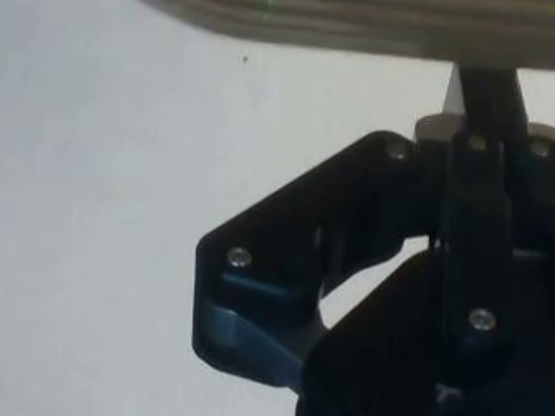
Operator: Is the separation between the surface at (113, 75) and the camera under 71 centimetres? Write 1 for yes and 0 for no.
Robot: 1
Operator: What's the camera's distance to the surface at (53, 266)? I need it in centimeters. Reply in plain English.
Robot: From where the picture was taken, the surface at (53, 266) is about 55.8 centimetres away.
Operator: From the surface at (53, 266), how far is the surface at (56, 88)? I need it in centimeters. Reply in plain English.
Robot: The distance from the surface at (53, 266) to the surface at (56, 88) is 12.5 centimetres.
Operator: Hey, which is nearer the camera, the surface at (56, 88) or the surface at (462, 346)? Reply in plain English.
Robot: Looking at the surface at (56, 88) and the surface at (462, 346), the camera sits closer to the surface at (462, 346).
